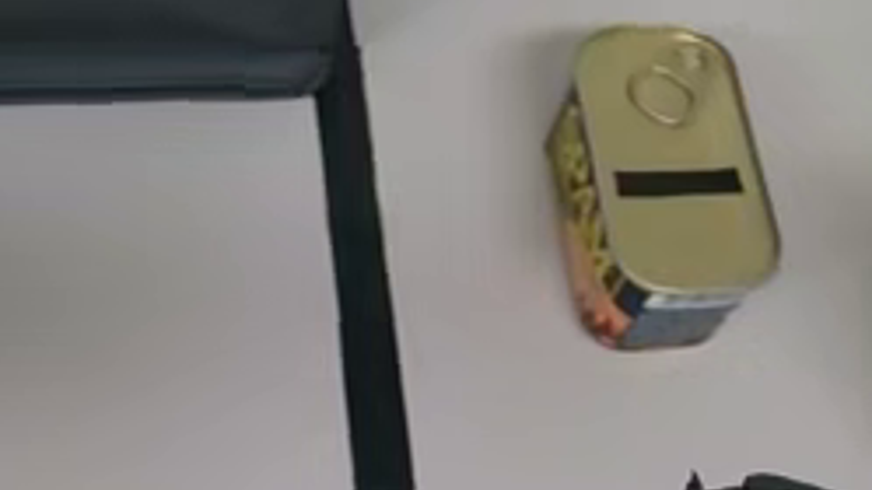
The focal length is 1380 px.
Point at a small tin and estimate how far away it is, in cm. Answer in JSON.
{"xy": [663, 197], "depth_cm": 43.4}
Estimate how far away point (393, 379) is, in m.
0.45
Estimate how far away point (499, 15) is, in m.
0.51
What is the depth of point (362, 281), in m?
0.47
